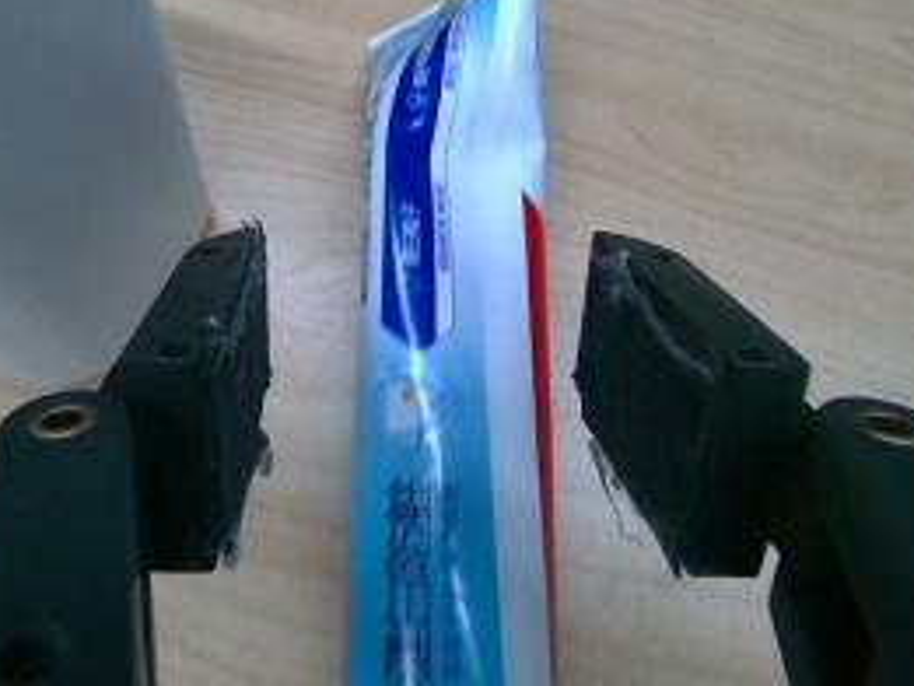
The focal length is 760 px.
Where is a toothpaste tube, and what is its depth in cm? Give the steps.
Location: (453, 320)
Edge pixels: (362, 313), (544, 313)
Apparent span = 544 - 362 = 182 px
Physical span ≈ 3.6 cm
Depth = focal length * physical span / apparent span = 760 * 3.6 / 182 = 15.0 cm
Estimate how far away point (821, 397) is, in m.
0.176
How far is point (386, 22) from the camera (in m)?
0.235
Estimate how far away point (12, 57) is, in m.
0.107
